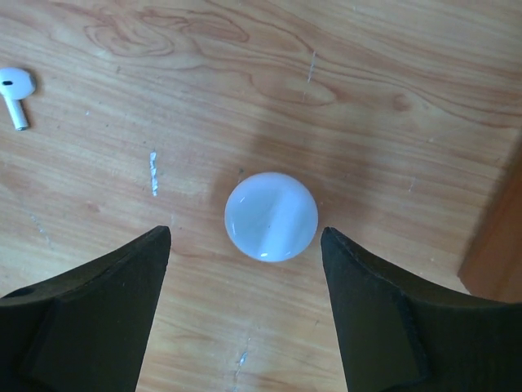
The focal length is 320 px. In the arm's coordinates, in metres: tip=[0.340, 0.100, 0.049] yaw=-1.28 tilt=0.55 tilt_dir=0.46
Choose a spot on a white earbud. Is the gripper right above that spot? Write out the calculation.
White earbud: at (17, 82)
Where the gripper would land: (249, 222)
Gap right in the image ≈ -0.122 m
Gap up in the image ≈ 0.069 m
Image right, in the arm's axes = (cos(yaw), sin(yaw)) = (cos(-1.28), sin(-1.28)) = (0.287, -0.958)
Image up, in the arm's axes = (-sin(yaw), cos(yaw)) = (0.958, 0.287)
Move = gap right * image right + gap up * image up = -0.122 * (0.287, -0.958) + 0.069 * (0.958, 0.287) = (0.031, 0.137) m
Target = tip + move = (0.340, 0.100) + (0.031, 0.137) = (0.371, 0.237) m
Distance to move = sqrt(0.031^2 + 0.137^2) = 0.140 m
Lined up (within 0.02 m)? 0.140 >= 0.02, so no
